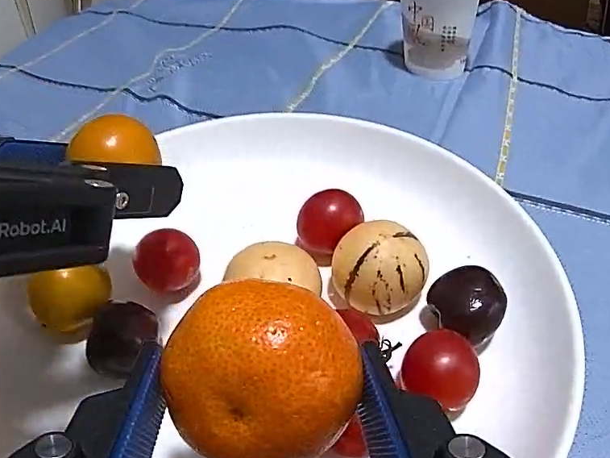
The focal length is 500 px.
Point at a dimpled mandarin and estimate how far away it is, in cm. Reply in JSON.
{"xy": [263, 376], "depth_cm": 10.1}
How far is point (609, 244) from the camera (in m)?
0.23
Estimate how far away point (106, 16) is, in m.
0.57
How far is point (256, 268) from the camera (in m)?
0.19
